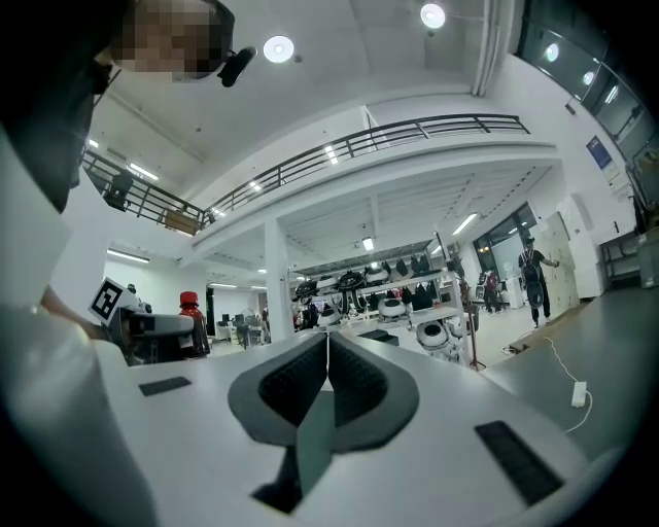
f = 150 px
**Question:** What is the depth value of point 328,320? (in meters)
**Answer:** 1.770 m

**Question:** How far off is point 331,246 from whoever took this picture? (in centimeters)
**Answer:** 429.8 cm

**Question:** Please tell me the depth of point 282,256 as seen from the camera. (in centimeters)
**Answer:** 211.0 cm

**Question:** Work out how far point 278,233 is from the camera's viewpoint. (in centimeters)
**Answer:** 217.0 cm

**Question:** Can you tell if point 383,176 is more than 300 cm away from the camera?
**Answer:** No

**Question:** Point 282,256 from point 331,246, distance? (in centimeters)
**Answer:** 231.2 cm

